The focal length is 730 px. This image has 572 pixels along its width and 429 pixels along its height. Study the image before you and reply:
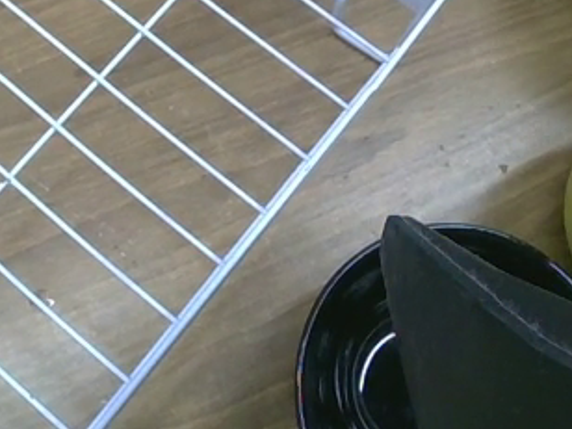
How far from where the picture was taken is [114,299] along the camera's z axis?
1.007 feet

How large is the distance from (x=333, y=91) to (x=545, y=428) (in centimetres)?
26.3

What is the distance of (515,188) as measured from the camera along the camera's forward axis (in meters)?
0.336

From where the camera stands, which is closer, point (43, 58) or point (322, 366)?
point (322, 366)

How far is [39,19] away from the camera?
0.327m

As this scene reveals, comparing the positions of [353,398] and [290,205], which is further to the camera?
[290,205]

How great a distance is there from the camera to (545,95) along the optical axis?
346 mm

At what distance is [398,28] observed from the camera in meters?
0.345

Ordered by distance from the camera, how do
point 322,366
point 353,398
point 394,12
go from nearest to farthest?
point 322,366 < point 353,398 < point 394,12

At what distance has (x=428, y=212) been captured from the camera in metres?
0.329

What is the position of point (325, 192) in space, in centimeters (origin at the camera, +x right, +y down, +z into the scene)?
(1.7, -1.0, 32.6)

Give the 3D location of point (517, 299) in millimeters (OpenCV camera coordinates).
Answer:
(31, 11, 103)

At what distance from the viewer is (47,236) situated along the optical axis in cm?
30.9

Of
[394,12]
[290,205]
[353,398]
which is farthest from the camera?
[394,12]

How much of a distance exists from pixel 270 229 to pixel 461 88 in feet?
0.365

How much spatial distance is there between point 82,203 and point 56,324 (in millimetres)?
52

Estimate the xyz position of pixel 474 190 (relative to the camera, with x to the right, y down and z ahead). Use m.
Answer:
(0.083, -0.011, 0.334)

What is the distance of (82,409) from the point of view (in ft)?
0.977

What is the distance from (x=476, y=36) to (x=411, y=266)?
0.243m

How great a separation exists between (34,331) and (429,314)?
22.1 centimetres

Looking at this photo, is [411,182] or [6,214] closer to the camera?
[6,214]

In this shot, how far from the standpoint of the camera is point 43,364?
11.76 inches

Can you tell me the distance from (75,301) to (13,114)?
0.090m
